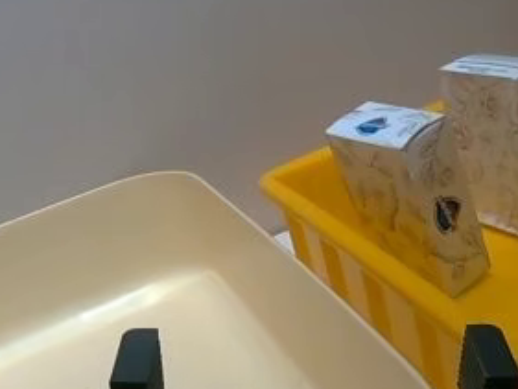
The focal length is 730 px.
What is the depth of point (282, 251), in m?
0.323
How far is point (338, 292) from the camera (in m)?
0.387
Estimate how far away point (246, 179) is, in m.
0.509
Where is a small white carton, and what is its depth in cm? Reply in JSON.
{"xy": [393, 153], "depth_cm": 34.7}
